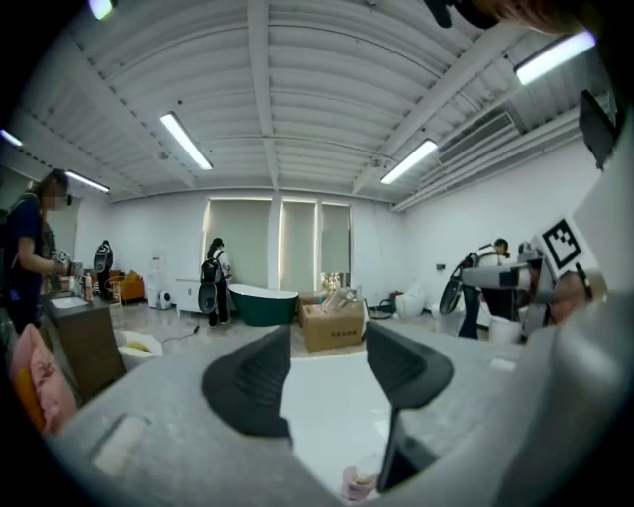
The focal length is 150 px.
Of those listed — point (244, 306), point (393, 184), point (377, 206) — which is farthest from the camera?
point (377, 206)

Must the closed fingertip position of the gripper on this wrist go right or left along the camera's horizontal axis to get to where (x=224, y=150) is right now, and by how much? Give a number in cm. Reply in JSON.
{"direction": "left", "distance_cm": 168.0}

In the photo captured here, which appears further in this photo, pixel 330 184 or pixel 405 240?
pixel 405 240

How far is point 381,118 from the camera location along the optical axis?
1.529 meters

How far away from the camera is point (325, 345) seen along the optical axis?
69.37 inches

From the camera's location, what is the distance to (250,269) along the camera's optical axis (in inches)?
121.12

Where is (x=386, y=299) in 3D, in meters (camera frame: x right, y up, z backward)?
(1.553, -1.284, -3.476)

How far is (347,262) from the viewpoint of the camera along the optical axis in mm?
3625

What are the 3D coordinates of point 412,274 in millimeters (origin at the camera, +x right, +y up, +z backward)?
(2318, -703, -3595)

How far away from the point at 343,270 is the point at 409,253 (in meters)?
1.891

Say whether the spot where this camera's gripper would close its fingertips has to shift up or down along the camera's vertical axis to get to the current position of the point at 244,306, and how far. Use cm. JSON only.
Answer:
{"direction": "down", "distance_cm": 93.0}

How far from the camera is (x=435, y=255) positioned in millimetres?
2908

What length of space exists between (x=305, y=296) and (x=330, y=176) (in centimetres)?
250.5

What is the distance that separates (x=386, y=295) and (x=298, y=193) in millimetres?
3368

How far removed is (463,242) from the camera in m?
2.235

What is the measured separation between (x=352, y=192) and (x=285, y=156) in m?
1.684

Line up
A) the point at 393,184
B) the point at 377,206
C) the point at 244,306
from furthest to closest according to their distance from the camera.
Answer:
the point at 377,206, the point at 393,184, the point at 244,306

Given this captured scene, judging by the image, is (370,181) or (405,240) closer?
(370,181)

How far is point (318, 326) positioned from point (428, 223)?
3247 millimetres

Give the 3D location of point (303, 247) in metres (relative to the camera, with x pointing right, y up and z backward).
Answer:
(-0.477, 0.027, -3.416)

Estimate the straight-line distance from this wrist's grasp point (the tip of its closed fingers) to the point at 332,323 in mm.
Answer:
1931

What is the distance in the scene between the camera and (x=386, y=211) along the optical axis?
3.844 metres

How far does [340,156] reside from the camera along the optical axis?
2.426m

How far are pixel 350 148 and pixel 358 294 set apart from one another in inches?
83.53

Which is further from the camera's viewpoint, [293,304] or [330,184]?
[330,184]

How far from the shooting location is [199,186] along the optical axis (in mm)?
2618

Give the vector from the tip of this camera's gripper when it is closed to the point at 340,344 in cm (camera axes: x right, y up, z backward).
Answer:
(20.3, -123.4, -169.2)
